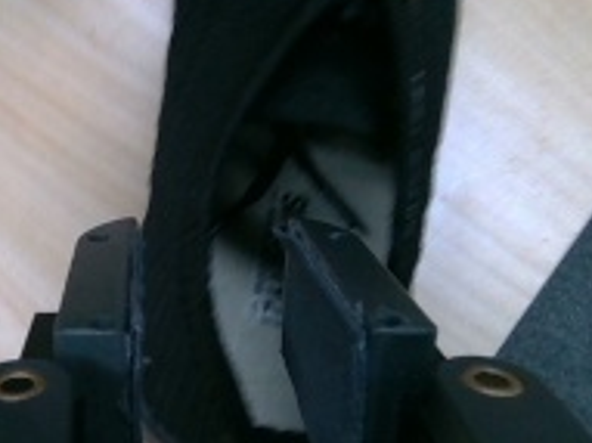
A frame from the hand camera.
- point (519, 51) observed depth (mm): 265
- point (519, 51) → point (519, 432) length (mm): 221
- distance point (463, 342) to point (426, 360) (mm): 172
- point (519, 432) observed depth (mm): 67
